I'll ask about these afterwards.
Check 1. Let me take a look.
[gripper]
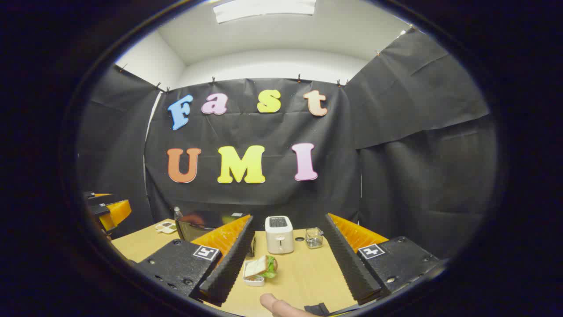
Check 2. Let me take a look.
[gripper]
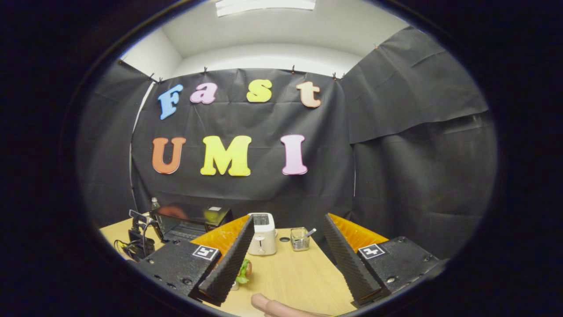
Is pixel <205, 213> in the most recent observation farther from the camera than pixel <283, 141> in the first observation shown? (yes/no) no
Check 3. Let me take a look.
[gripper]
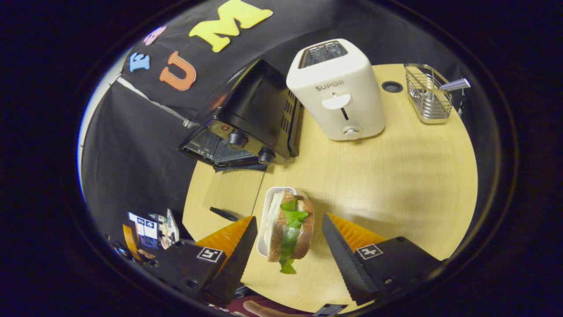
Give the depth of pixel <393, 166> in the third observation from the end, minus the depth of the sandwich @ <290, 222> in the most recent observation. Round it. 54 centimetres
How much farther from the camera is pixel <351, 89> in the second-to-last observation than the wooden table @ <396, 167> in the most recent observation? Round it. 75 centimetres
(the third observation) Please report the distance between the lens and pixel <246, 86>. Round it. 21 centimetres
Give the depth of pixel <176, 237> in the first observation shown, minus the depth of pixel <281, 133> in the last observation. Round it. 27 centimetres
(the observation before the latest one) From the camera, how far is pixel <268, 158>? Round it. 98 centimetres
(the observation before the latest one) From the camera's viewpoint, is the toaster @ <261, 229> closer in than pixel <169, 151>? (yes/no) yes
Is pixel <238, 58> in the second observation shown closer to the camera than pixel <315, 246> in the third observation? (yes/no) no
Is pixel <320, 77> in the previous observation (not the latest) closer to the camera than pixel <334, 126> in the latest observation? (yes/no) no
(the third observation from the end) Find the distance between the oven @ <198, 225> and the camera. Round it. 49 centimetres
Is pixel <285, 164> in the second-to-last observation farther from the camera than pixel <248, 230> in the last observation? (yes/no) yes
